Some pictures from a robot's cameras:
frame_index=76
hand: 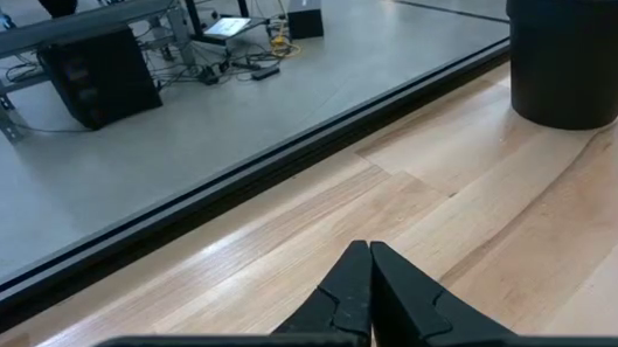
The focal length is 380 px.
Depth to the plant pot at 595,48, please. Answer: Around 23.4 cm.
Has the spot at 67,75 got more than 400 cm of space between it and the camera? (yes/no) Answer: No.
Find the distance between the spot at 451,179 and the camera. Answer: Around 25.7 cm.
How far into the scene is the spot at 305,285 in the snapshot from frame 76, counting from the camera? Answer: Around 20.6 cm.
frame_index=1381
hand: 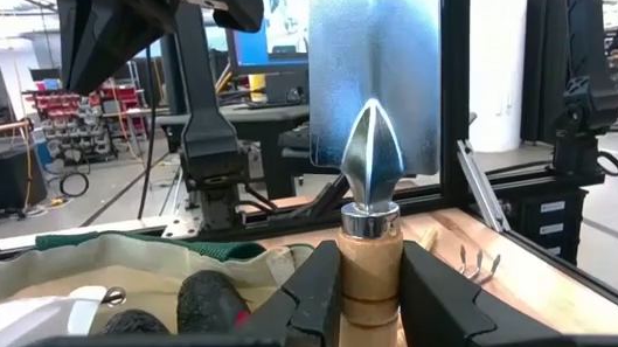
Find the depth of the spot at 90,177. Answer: Around 491.4 cm.
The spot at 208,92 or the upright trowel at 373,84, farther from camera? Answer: The spot at 208,92.
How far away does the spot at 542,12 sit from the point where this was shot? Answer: Around 370.9 cm.
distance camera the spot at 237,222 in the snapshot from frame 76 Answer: Around 25.7 cm.
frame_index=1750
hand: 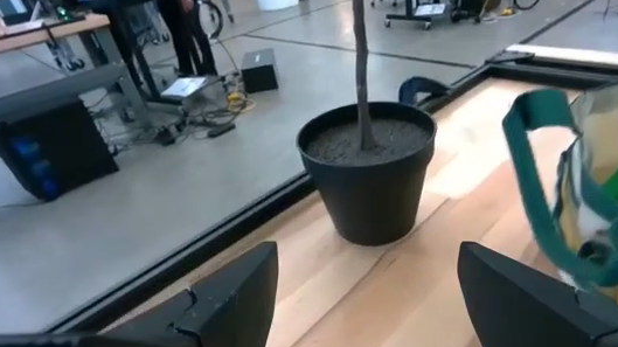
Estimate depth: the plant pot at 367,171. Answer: Around 28.1 cm.
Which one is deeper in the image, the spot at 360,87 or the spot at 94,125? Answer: The spot at 94,125.
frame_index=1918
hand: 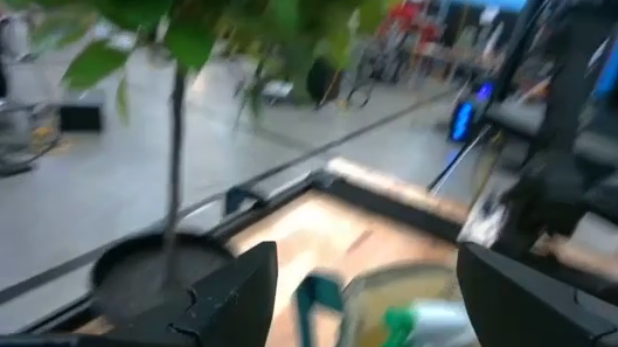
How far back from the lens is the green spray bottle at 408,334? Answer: Around 21.3 cm.
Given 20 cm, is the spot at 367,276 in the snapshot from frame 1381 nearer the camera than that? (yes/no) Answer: Yes.
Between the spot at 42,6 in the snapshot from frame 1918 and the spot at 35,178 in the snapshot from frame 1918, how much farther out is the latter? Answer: Around 216.5 cm.
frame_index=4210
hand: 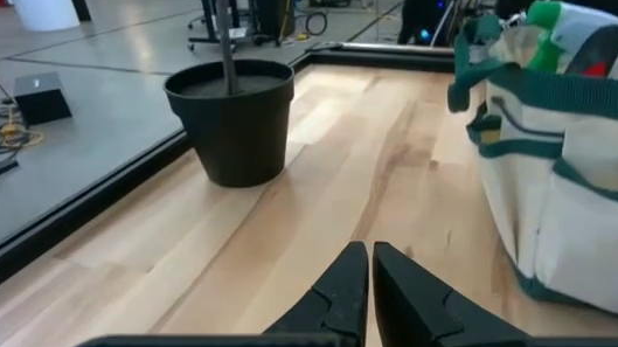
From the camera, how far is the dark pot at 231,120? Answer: Around 32.8 cm.
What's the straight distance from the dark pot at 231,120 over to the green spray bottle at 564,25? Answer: Around 24.8 cm.
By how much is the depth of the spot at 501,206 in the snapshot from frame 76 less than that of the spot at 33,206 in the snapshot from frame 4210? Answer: 177.1 cm.
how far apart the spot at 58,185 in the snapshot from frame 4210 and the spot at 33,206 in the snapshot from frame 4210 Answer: Around 18.9 cm.
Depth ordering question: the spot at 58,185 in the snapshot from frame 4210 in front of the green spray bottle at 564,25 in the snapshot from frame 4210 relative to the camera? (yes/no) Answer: No.
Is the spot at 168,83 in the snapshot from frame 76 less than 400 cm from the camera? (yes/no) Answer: Yes.
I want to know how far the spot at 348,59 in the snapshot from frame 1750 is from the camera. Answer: Around 374.0 cm.
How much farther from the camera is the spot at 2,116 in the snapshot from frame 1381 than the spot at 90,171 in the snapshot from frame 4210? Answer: 228.1 cm.
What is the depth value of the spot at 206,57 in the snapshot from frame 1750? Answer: Around 350.6 cm.
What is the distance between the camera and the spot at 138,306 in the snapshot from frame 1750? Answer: Around 33.7 cm.
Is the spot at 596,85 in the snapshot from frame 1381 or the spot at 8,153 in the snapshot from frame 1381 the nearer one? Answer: The spot at 596,85 in the snapshot from frame 1381.
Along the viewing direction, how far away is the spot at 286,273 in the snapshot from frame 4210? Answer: Around 27.6 cm.
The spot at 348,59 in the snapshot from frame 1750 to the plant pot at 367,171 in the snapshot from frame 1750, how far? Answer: Around 365.2 cm.
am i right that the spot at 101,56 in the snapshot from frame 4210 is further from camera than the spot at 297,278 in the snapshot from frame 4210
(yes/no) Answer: Yes.
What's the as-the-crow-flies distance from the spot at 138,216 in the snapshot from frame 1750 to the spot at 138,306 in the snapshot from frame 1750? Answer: Around 194.6 cm.
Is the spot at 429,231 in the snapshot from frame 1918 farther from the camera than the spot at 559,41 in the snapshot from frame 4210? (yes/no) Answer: Yes.
